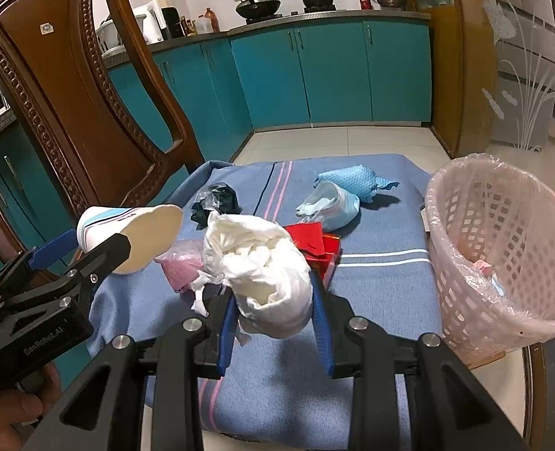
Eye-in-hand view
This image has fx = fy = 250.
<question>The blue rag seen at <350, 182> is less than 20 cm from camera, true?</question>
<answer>no</answer>
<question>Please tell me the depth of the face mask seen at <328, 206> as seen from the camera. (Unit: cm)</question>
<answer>28.1 cm</answer>
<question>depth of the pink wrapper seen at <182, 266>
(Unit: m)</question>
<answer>0.246 m</answer>
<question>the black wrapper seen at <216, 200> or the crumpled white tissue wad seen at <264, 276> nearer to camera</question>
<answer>the crumpled white tissue wad</answer>
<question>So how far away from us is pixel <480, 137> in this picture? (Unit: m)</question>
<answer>0.739 m</answer>
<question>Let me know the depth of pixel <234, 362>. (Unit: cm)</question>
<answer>21.1 cm</answer>
